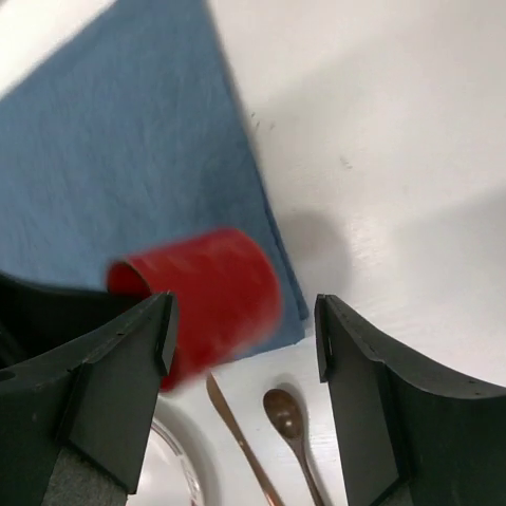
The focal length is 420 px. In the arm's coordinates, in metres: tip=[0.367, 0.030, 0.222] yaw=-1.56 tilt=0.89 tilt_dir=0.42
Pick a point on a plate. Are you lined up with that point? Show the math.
Plate: pixel (170, 483)
Spot straight below the gripper: (371, 257)
Error right in the picture: about -0.209 m
Error up in the picture: about -0.255 m
Picture right, in the arm's axes = (cos(yaw), sin(yaw)) = (cos(-1.56), sin(-1.56)) = (0.011, -1.000)
Picture up, in the arm's axes = (-sin(yaw), cos(yaw)) = (1.000, 0.011)
Move = error right * picture right + error up * picture up = -0.209 * (0.011, -1.000) + (-0.255) * (1.000, 0.011) = (-0.257, 0.206) m
Target = tip + move = (0.367, 0.030) + (-0.257, 0.206) = (0.110, 0.236) m
Length of the move = sqrt((-0.257)^2 + 0.206^2) = 0.329 m
Lined up (within 0.02 m)? 0.329 >= 0.02, so no
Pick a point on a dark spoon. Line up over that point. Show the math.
Dark spoon: pixel (283, 409)
Spot straight below the gripper: (371, 257)
Error right in the picture: about -0.070 m
Error up in the picture: about -0.136 m
Picture right, in the arm's axes = (cos(yaw), sin(yaw)) = (cos(-1.56), sin(-1.56)) = (0.011, -1.000)
Picture up, in the arm's axes = (-sin(yaw), cos(yaw)) = (1.000, 0.011)
Move = error right * picture right + error up * picture up = -0.070 * (0.011, -1.000) + (-0.136) * (1.000, 0.011) = (-0.137, 0.069) m
Target = tip + move = (0.367, 0.030) + (-0.137, 0.069) = (0.230, 0.099) m
Length of the move = sqrt((-0.137)^2 + 0.069^2) = 0.153 m
Lined up before the move (within 0.02 m)? 0.153 >= 0.02, so no
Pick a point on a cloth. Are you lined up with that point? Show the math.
Cloth: pixel (114, 155)
Spot straight below the gripper: (371, 257)
Error right in the picture: about -0.267 m
Error up in the picture: about 0.097 m
Picture right, in the arm's axes = (cos(yaw), sin(yaw)) = (cos(-1.56), sin(-1.56)) = (0.011, -1.000)
Picture up, in the arm's axes = (-sin(yaw), cos(yaw)) = (1.000, 0.011)
Move = error right * picture right + error up * picture up = -0.267 * (0.011, -1.000) + 0.097 * (1.000, 0.011) = (0.094, 0.268) m
Target = tip + move = (0.367, 0.030) + (0.094, 0.268) = (0.461, 0.298) m
Length of the move = sqrt(0.094^2 + 0.268^2) = 0.284 m
Lined up (within 0.02 m)? 0.284 >= 0.02, so no
